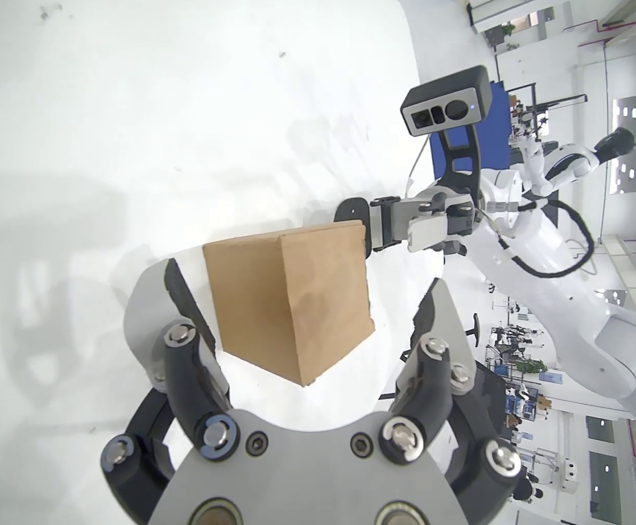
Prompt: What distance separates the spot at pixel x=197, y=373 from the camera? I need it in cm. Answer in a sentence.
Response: Seen from the camera, the spot at pixel x=197, y=373 lies at a depth of 6.8 cm.

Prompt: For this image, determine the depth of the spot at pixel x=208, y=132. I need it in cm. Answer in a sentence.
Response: The spot at pixel x=208, y=132 sits 17.2 cm from the camera.

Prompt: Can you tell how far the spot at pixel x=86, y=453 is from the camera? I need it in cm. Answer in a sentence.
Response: The z-distance from the camera to the spot at pixel x=86, y=453 is 11.1 cm.

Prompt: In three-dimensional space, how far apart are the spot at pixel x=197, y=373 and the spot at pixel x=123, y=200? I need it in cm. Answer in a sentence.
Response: As the crow flies, the spot at pixel x=197, y=373 to the spot at pixel x=123, y=200 is 11.9 cm.

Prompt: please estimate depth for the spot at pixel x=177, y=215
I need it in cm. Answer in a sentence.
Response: The picture puts the spot at pixel x=177, y=215 at a depth of 15.5 cm.

